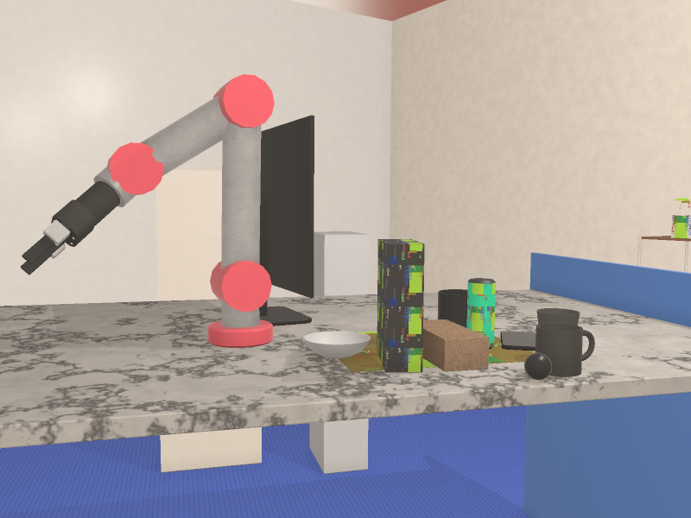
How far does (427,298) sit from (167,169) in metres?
0.944

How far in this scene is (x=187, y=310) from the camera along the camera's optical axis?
1692 millimetres

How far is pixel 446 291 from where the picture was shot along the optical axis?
55.74 inches

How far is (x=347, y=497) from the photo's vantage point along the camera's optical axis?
233.1 cm

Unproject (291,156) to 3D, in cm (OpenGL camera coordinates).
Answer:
(-11.6, 21.9, -137.9)

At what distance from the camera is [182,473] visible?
8.312ft

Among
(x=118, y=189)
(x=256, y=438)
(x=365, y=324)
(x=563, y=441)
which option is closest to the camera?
(x=118, y=189)

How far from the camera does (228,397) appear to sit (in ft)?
3.041

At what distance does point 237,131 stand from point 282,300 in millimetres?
728

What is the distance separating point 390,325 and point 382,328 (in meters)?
0.061

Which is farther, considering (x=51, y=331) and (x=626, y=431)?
(x=626, y=431)

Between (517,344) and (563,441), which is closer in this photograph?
(517,344)

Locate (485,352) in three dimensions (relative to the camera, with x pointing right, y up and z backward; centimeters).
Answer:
(23.8, -15.9, -109.3)

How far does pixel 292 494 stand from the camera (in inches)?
92.79

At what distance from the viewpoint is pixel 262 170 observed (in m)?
1.560

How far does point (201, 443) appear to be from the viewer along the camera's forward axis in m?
2.567

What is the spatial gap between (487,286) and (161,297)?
1.593 m
